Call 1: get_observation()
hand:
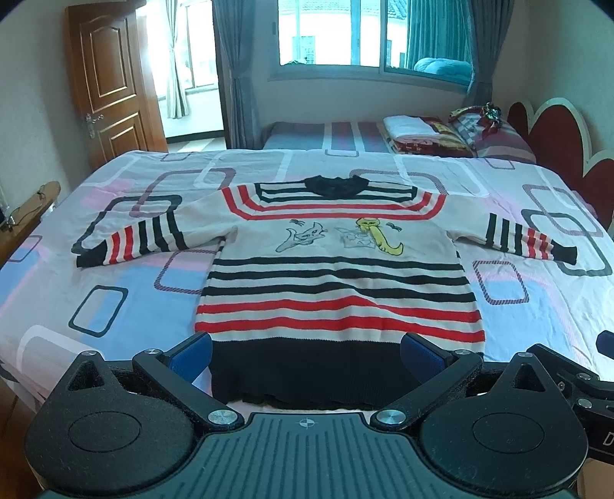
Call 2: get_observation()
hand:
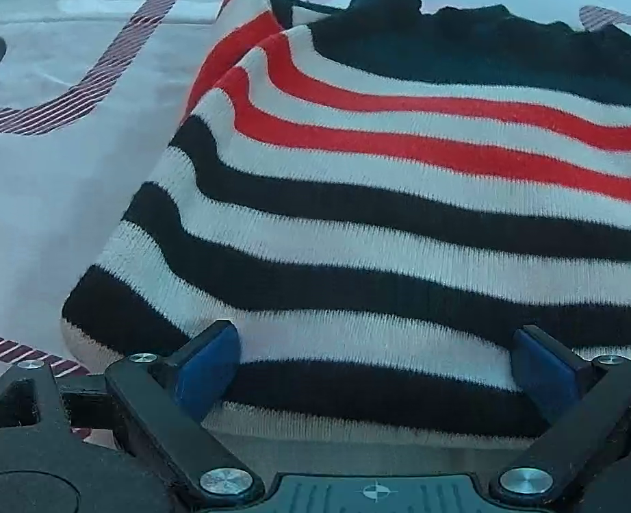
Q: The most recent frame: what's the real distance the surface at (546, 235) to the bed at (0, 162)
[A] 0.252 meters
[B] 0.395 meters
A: A
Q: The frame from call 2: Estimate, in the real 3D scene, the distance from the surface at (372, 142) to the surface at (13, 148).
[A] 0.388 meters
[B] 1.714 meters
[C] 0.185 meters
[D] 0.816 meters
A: C
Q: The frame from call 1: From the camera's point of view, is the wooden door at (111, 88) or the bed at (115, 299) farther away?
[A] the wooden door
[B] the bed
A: A
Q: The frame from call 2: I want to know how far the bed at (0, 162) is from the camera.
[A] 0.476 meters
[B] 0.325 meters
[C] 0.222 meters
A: C
